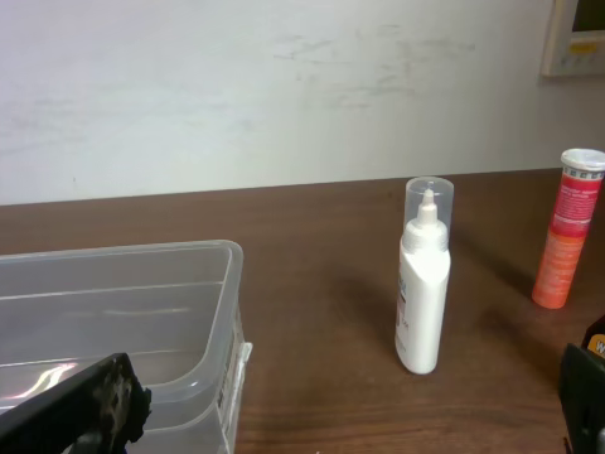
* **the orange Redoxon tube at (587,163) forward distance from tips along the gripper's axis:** 21 cm.
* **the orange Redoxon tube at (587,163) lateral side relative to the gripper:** Right.
